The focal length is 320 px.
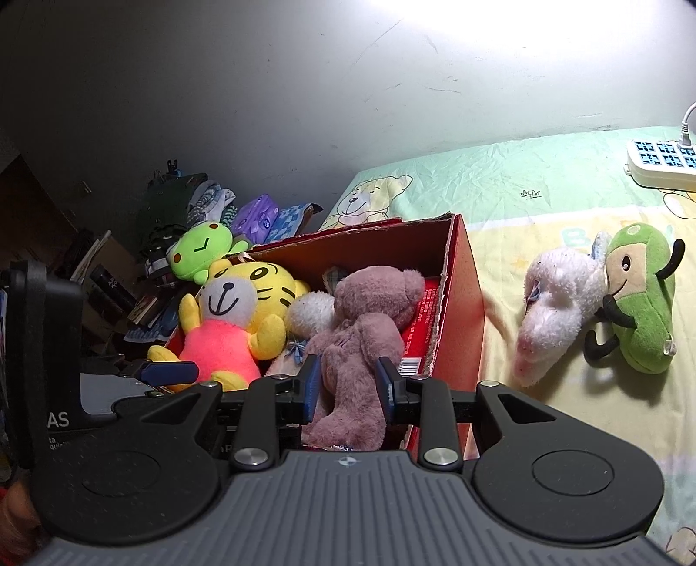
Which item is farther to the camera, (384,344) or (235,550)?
(384,344)

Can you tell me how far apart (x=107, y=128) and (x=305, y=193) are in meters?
0.886

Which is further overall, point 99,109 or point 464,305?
point 99,109

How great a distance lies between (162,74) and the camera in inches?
25.77

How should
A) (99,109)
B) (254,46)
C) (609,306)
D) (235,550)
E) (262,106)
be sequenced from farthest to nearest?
(99,109), (262,106), (254,46), (609,306), (235,550)

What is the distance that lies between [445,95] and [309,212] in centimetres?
40.2

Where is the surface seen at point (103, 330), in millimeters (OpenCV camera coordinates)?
(-953, 184, 983)

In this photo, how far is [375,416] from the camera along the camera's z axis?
19.2 centimetres

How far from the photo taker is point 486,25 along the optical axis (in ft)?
1.267

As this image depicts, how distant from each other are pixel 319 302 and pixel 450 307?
131mm

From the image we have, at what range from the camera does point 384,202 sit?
22.30 inches

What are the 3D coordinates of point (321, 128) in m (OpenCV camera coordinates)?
(-0.064, -0.349, 0.675)

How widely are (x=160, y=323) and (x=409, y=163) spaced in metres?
0.699

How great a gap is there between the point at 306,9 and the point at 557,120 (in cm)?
52.4

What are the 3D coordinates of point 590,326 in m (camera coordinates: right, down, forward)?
(0.228, 0.041, 0.244)

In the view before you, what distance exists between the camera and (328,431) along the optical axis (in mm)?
188

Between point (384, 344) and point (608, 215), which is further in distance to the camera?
point (608, 215)

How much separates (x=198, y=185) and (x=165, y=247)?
181 mm

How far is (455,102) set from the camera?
527 millimetres

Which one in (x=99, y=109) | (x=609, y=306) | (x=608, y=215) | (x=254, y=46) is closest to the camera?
(x=609, y=306)

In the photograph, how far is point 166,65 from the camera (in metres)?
0.627

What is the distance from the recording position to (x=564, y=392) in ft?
0.725

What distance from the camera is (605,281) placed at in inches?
8.66
